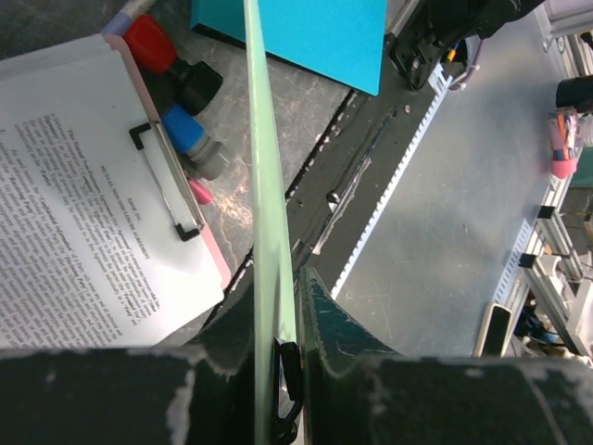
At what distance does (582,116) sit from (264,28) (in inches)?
28.26

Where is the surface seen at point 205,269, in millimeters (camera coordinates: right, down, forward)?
(-78, 40, 341)

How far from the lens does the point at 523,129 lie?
2.377 feet

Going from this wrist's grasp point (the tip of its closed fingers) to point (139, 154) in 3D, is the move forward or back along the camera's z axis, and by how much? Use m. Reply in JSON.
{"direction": "forward", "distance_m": 0.145}

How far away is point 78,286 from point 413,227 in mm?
417

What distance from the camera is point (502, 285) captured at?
0.725 m

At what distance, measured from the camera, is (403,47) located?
0.495 meters

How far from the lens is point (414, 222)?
0.549 metres

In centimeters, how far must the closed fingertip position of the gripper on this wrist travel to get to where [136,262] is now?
19.4

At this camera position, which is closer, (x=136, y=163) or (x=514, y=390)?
(x=514, y=390)

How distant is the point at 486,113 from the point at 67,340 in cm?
64.3

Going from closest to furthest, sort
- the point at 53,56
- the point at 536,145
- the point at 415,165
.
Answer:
the point at 53,56, the point at 415,165, the point at 536,145

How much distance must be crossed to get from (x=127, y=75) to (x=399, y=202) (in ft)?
1.191

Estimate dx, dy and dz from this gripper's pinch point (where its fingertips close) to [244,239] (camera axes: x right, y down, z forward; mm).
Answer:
(-48, -2, 243)

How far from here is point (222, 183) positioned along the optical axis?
1.217 feet

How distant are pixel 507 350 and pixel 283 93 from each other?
2.123 feet

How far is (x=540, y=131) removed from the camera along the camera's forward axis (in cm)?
76.8

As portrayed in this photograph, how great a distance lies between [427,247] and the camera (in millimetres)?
574

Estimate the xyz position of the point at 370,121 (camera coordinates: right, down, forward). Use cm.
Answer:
(8.8, -12.1, 48.3)

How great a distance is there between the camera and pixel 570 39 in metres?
0.815

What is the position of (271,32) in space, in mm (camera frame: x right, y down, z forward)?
(-23, -172, 362)

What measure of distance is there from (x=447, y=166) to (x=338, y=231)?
0.761 feet

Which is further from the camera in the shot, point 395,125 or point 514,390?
point 395,125

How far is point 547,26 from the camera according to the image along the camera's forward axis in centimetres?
74.4

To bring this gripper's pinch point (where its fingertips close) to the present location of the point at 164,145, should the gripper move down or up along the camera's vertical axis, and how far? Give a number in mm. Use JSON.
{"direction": "up", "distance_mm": 78}

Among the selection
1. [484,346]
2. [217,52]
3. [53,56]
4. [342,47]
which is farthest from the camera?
[484,346]

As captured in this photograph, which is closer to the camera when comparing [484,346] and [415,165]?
[415,165]
